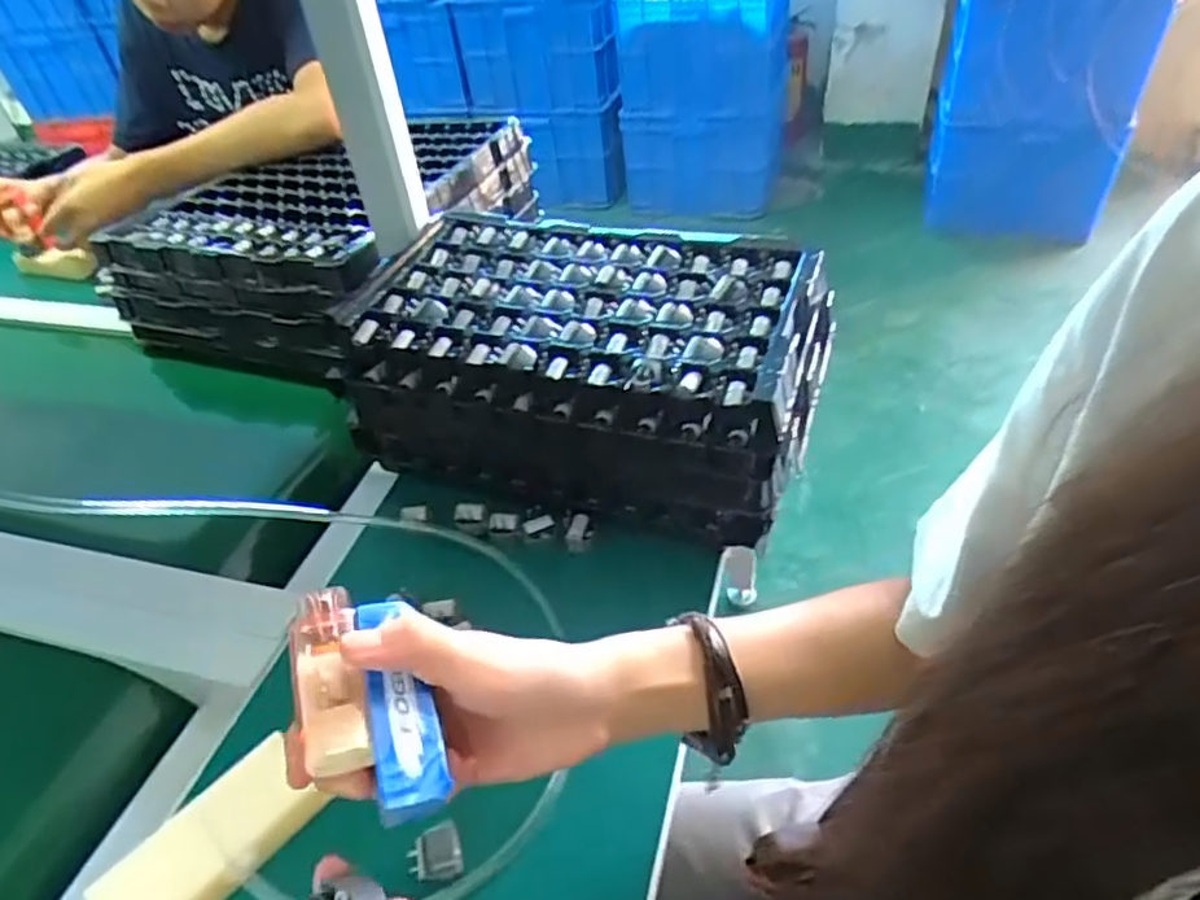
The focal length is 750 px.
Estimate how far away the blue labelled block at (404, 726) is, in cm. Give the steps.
Endpoints: (375, 603), (420, 819)
Physical size: about 8.1 cm
Apparent size = sqrt((420 - 375)^2 + (819 - 603)^2) = 221 px
Distance = focal length * physical size / apparent size = 750 * 8.1 / 221 = 27.5 cm
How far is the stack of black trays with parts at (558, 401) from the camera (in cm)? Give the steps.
Endpoints: (343, 307), (815, 404)
Physical size: about 40.1 cm
Apparent size = sqrt((815 - 343)^2 + (404 - 307)^2) = 482 px
Distance = focal length * physical size / apparent size = 750 * 40.1 / 482 = 62.4 cm
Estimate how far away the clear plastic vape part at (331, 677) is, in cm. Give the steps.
Endpoints: (319, 591), (339, 777)
Physical size: about 7.0 cm
Apparent size = sqrt((339 - 319)^2 + (777 - 591)^2) = 187 px
Distance = focal length * physical size / apparent size = 750 * 7.0 / 187 = 28.1 cm
